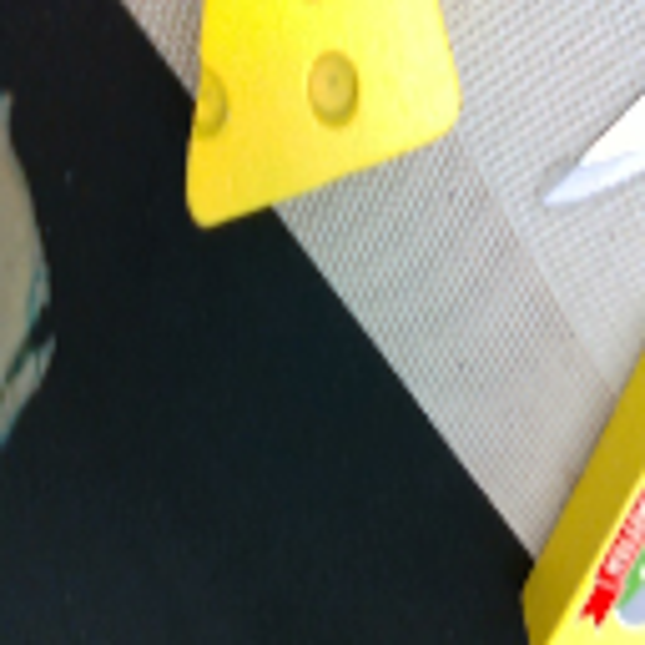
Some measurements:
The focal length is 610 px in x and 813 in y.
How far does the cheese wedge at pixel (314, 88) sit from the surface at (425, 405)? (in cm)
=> 7.4 centimetres
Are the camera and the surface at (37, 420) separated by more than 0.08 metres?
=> yes
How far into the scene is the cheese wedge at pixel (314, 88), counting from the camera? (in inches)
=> 4.5 inches
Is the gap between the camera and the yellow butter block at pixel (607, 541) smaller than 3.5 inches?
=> no
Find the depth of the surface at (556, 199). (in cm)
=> 14.1 centimetres
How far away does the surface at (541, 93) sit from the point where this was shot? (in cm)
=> 13.2 centimetres
